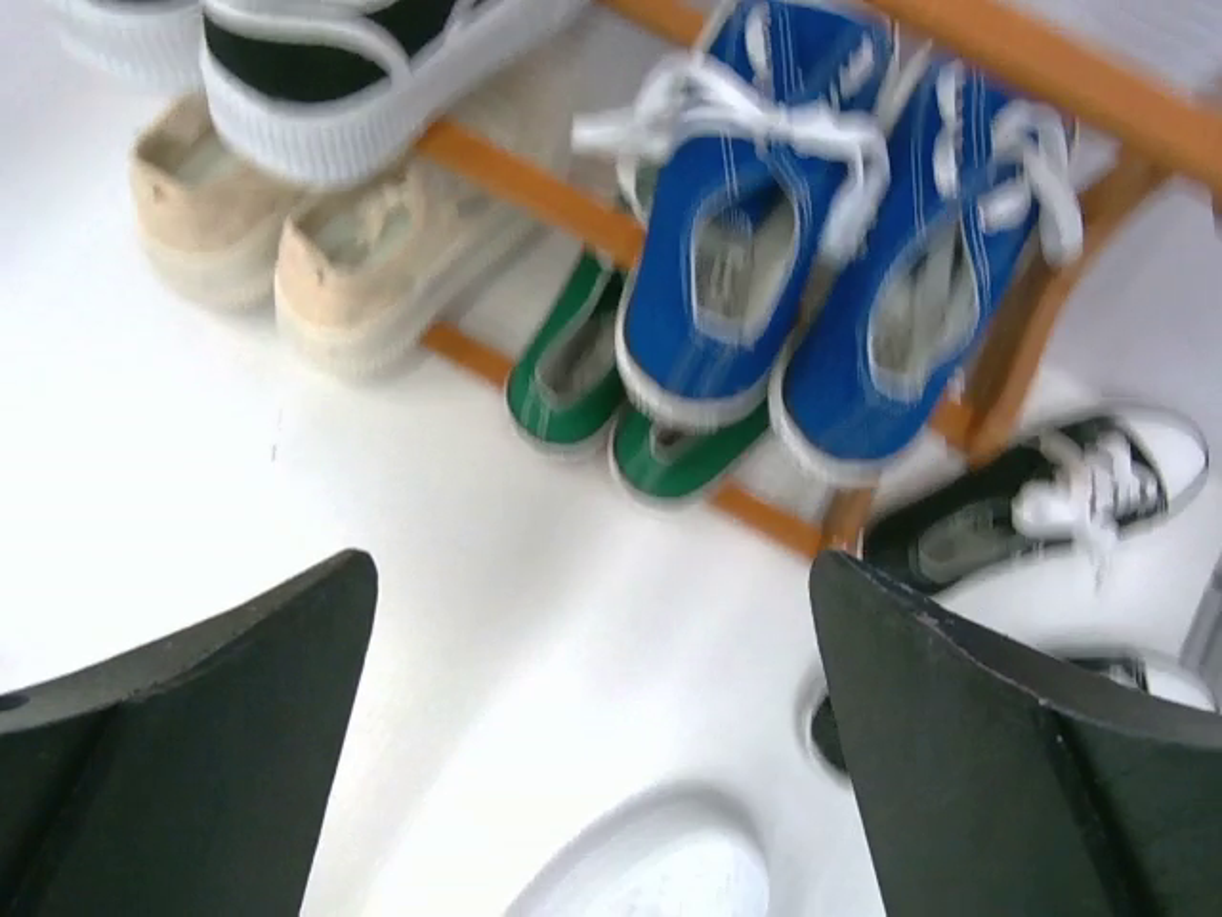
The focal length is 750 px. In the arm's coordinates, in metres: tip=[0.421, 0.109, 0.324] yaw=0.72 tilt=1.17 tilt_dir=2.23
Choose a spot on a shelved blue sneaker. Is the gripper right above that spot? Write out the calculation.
Shelved blue sneaker: pixel (760, 128)
Going straight down, the gripper lands at: (526, 650)
Error right in the image ≈ 0.073 m
Error up in the image ≈ 0.180 m
Image right, in the arm's axes = (cos(yaw), sin(yaw)) = (cos(0.72), sin(0.72)) = (0.752, 0.659)
Image up, in the arm's axes = (-sin(yaw), cos(yaw)) = (-0.659, 0.752)
Move = error right × image right + error up × image up = 0.073 × (0.752, 0.659) + 0.180 × (-0.659, 0.752) = (-0.064, 0.183) m
Goal = tip + move = (0.421, 0.109) + (-0.064, 0.183) = (0.357, 0.292) m
Distance to move = √((-0.064)² + 0.183²) = 0.194 m
Lined up (within 0.02 m)? 0.194 ≥ 0.02, so no
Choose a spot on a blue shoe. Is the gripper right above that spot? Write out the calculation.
Blue shoe: pixel (982, 186)
Going straight down, the gripper lands at: (526, 650)
Error right in the image ≈ 0.157 m
Error up in the image ≈ 0.159 m
Image right, in the arm's axes = (cos(yaw), sin(yaw)) = (cos(0.72), sin(0.72)) = (0.752, 0.659)
Image up, in the arm's axes = (-sin(yaw), cos(yaw)) = (-0.659, 0.752)
Move = error right × image right + error up × image up = 0.157 × (0.752, 0.659) + 0.159 × (-0.659, 0.752) = (0.013, 0.223) m
Goal = tip + move = (0.421, 0.109) + (0.013, 0.223) = (0.434, 0.332) m
Distance to move = √(0.013² + 0.223²) = 0.223 m
Lined up (within 0.02 m)? 0.223 ≥ 0.02, so no
